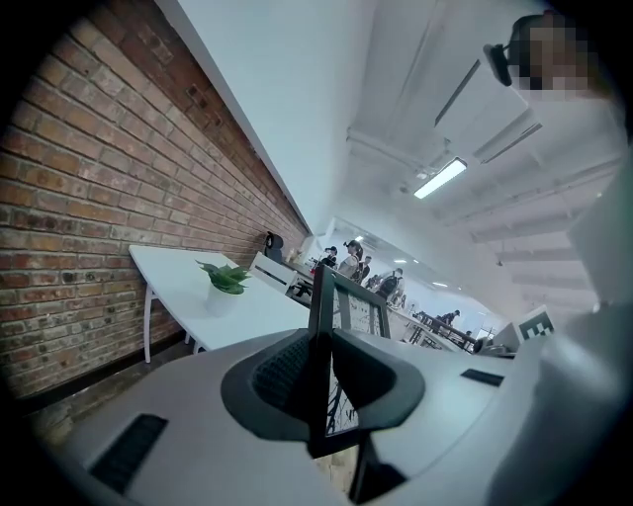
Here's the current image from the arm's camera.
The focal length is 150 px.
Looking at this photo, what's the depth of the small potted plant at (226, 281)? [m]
0.38 metres.
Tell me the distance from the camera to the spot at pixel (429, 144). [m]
1.57 metres.
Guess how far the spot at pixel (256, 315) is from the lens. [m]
0.52 metres.
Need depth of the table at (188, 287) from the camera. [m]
0.42 metres.
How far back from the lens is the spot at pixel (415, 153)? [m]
1.87 metres.
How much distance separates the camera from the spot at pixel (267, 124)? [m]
0.58 metres.
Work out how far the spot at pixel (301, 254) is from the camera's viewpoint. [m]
2.46 metres.
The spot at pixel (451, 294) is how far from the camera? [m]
3.83 metres.
